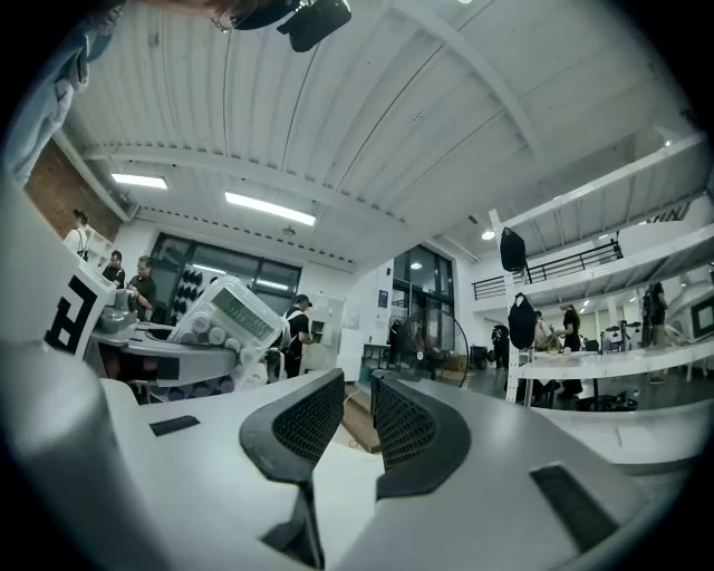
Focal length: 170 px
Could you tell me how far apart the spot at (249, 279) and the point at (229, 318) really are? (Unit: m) 3.79 m
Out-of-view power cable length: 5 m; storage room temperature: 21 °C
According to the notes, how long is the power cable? The power cable is 5 m long.
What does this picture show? A fisheye view past a gripper with dark textured finger pads shows a bright indoor workspace with a white ribbed ceiling, white shelving, and several people standing in the background.
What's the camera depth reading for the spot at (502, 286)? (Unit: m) 5.57 m
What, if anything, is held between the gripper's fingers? The gripper doesn't appear to be holding anything.
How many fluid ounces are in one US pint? There are 16 US fluid ounces in one US pint.
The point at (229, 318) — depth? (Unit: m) 0.14 m
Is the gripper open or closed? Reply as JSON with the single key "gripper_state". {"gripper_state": "open"}
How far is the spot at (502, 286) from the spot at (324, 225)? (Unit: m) 7.07 m
